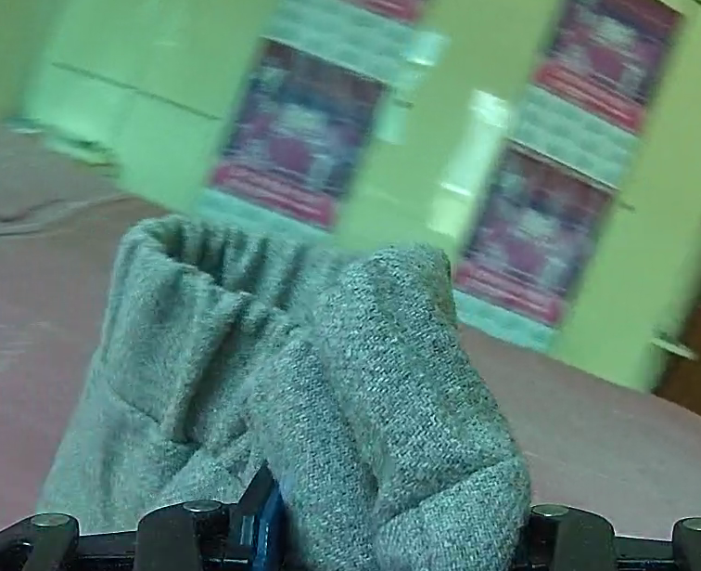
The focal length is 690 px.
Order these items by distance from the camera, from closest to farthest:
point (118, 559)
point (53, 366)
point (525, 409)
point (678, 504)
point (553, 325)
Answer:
point (118, 559), point (53, 366), point (678, 504), point (525, 409), point (553, 325)

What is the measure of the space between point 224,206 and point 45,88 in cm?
63.1

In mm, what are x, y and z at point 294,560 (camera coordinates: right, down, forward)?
(-10, 48, 116)

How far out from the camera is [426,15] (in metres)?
1.844

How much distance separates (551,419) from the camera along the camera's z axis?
976mm

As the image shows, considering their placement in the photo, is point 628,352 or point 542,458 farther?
point 628,352

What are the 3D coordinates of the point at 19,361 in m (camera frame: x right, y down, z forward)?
(-0.270, 0.059, 0.525)

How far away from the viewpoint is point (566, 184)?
197.1 centimetres

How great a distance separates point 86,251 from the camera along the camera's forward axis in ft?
2.973

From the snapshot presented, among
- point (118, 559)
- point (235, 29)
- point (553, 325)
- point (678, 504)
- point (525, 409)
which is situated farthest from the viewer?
point (553, 325)

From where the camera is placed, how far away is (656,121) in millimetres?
1948

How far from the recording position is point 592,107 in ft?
6.329

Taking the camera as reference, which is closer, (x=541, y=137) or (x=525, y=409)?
(x=525, y=409)

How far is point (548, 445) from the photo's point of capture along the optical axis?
2.776ft

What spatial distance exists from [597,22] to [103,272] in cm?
164.7

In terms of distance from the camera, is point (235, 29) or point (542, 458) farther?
point (235, 29)

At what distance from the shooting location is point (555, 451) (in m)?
0.836

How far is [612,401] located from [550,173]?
888 millimetres

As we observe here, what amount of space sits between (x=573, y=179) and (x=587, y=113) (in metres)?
0.201

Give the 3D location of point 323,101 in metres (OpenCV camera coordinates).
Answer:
(-0.076, -0.502, 1.875)

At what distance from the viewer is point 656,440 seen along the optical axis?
107.5 centimetres

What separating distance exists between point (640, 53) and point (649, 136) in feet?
0.844

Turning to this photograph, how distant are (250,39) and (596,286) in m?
1.238
